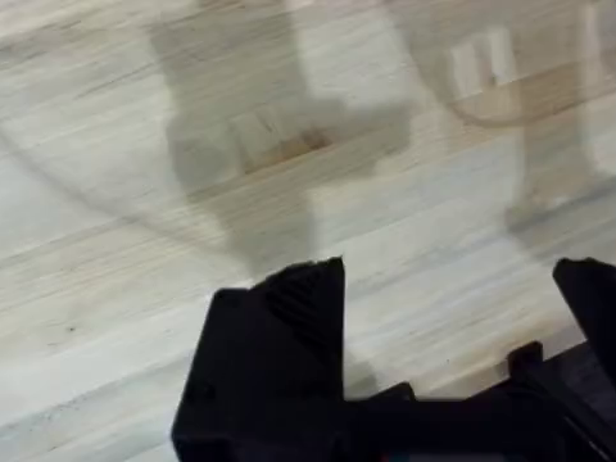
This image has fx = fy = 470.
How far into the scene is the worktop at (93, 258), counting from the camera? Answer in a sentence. The worktop at (93, 258) has a depth from the camera of 0.387 m.
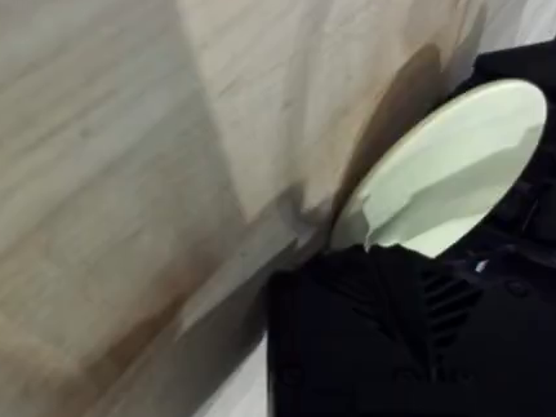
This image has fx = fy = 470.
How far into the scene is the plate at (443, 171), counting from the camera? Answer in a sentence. The plate at (443, 171) has a depth from the camera of 0.196 m.
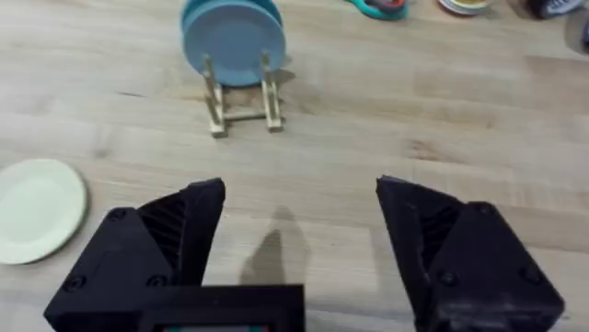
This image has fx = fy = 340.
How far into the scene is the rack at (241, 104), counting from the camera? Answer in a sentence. The rack at (241, 104) has a depth from the camera of 0.426 m.
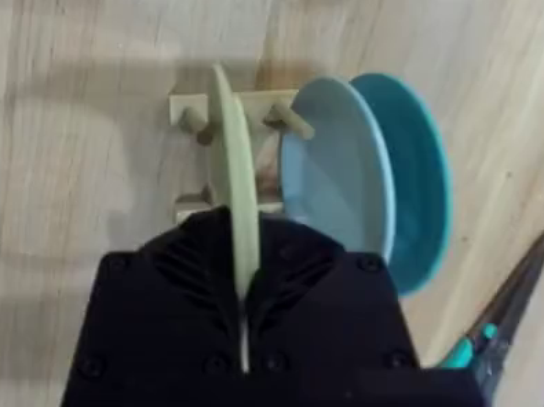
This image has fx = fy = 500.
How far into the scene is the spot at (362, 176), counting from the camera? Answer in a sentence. The spot at (362, 176) has a depth from the camera of 0.225 m.
